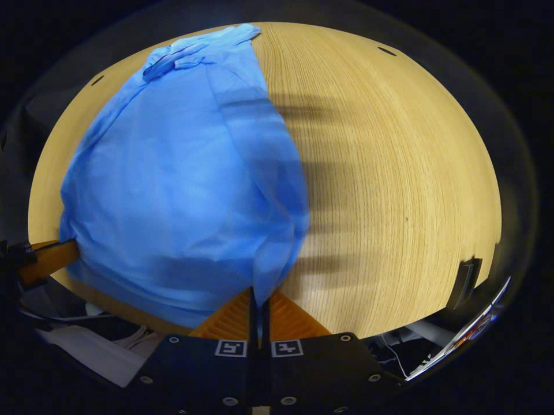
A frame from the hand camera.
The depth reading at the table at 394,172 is 15 cm.
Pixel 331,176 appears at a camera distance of 14 cm.
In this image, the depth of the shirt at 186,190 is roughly 13 cm.
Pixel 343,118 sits 15 cm from the camera.
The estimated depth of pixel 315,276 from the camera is 13 cm.
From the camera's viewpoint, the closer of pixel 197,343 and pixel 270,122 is pixel 197,343.
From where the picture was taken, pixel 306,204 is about 14 cm away.
